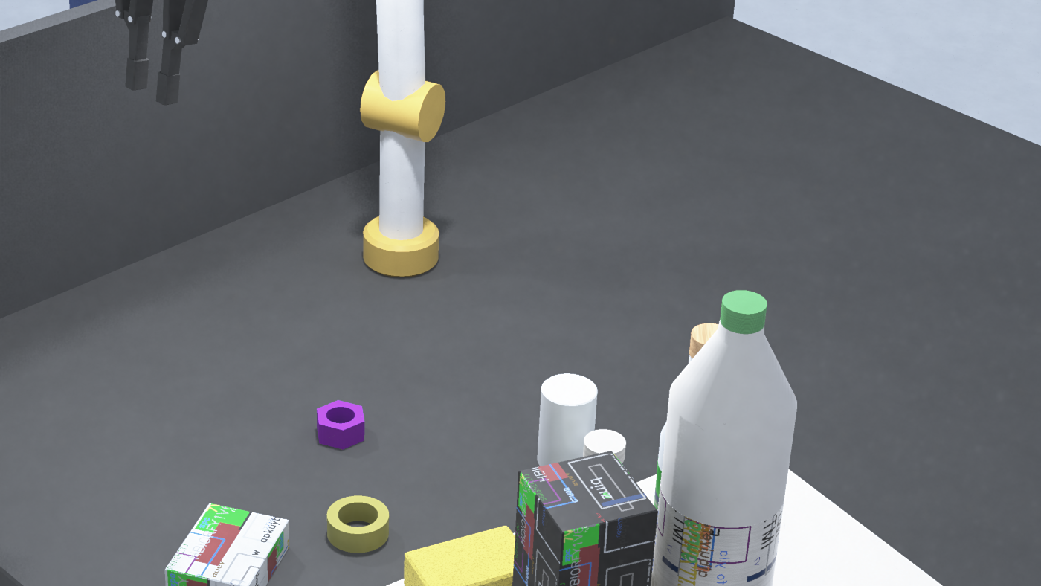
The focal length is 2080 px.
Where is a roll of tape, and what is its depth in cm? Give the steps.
Pixel: (358, 513)
Endpoints: (327, 524), (388, 524)
Apparent span = 388 − 327 = 61 px
True span ≈ 4.8 cm
Distance from the camera = focal length × true span / apparent span = 2080 × 4.8 / 61 = 163.7 cm
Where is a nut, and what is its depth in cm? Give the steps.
Pixel: (340, 424)
Endpoints: (317, 424), (363, 424)
Apparent span = 363 − 317 = 46 px
True span ≈ 3.9 cm
Distance from the camera = focal length × true span / apparent span = 2080 × 3.9 / 46 = 176.3 cm
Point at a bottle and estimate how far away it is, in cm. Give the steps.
Pixel: (726, 457)
Endpoints: (666, 434), (791, 447)
Apparent span = √((791 − 666)² + (447 − 434)²) = 126 px
True span ≈ 8.6 cm
Distance from the camera = focal length × true span / apparent span = 2080 × 8.6 / 126 = 142.0 cm
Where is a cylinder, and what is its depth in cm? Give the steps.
Pixel: (565, 417)
Endpoints: (540, 419), (594, 422)
Apparent span = √((594 − 540)² + (422 − 419)²) = 54 px
True span ≈ 4.5 cm
Distance from the camera = focal length × true span / apparent span = 2080 × 4.5 / 54 = 173.3 cm
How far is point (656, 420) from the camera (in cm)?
181.0
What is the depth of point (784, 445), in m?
1.418
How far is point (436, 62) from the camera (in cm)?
219.4
